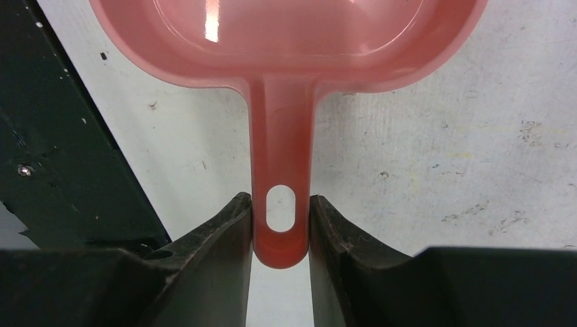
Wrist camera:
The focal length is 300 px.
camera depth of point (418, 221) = 0.215 m
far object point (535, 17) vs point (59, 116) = point (59, 116)
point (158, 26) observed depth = 0.131 m
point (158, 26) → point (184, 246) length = 0.103 m
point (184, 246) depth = 0.079 m
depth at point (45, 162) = 0.213 m
